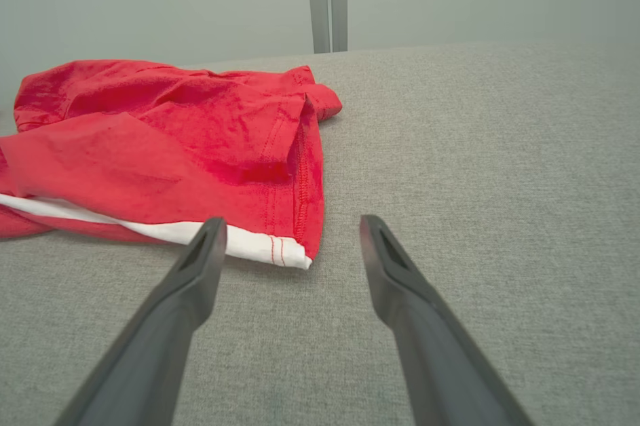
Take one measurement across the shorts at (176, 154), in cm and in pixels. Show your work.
True size: about 25.0 cm
Opposite edges: (0, 137), (322, 169)
Size in the image = sqrt((322 - 0)^2 + (169 - 137)^2) = 324 px
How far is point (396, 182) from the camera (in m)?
0.230
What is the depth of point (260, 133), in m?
0.236
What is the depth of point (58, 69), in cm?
32.2
